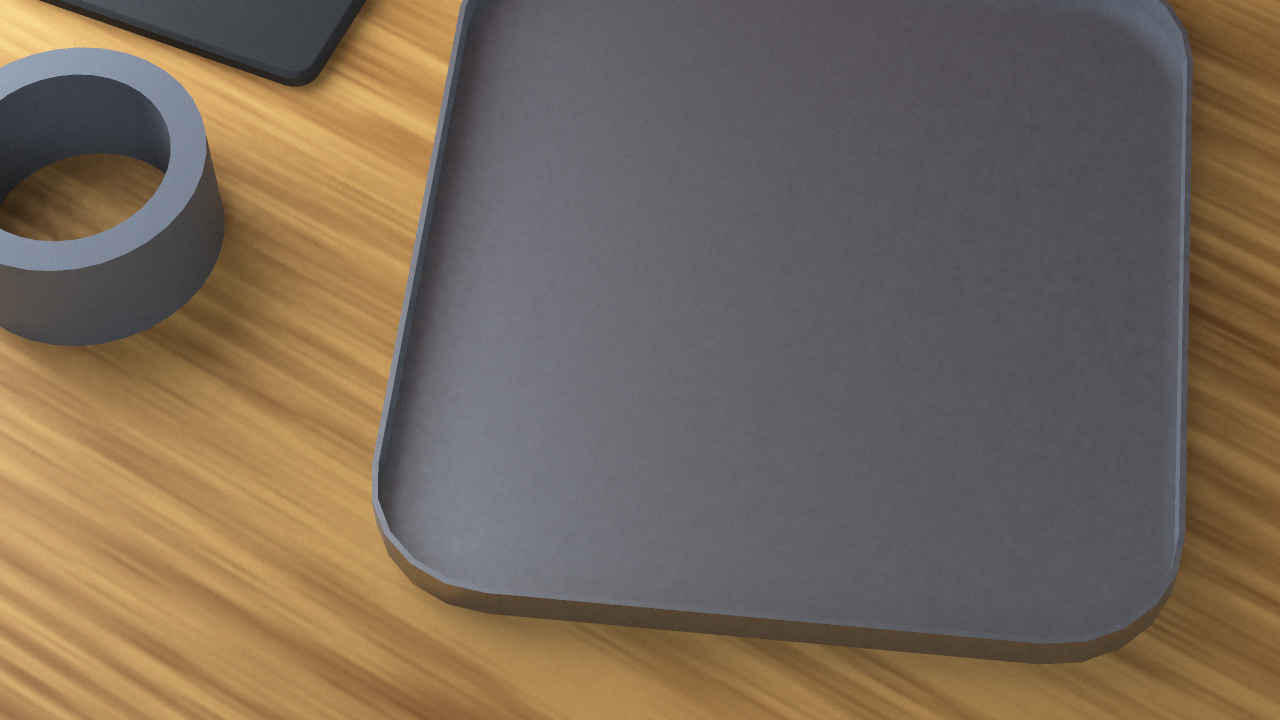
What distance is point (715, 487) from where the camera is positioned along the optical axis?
104.3cm

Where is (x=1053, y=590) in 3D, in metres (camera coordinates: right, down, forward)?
(0.142, 0.079, 1.018)

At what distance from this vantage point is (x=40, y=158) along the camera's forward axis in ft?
3.697

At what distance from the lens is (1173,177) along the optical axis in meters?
1.114

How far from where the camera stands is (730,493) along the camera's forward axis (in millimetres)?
1042

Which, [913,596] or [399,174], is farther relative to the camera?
[399,174]

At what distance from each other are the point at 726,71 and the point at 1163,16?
0.171m

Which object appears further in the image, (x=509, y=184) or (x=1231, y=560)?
(x=509, y=184)

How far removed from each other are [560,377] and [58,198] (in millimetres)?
211

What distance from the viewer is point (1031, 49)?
3.770ft

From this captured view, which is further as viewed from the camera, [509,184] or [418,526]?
[509,184]

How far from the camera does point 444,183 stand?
1.119 metres

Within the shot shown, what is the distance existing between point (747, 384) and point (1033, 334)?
10.6cm

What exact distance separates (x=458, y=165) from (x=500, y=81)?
1.70 inches

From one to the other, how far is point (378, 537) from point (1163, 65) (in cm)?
35.9

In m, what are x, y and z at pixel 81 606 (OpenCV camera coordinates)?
(-0.194, 0.086, 1.026)

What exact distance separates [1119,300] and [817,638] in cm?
18.0

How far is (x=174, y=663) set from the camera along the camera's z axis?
101.3 cm

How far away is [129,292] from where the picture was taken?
106.7 centimetres

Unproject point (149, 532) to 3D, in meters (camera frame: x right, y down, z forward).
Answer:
(-0.173, 0.061, 1.042)

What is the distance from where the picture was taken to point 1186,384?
1.049 m
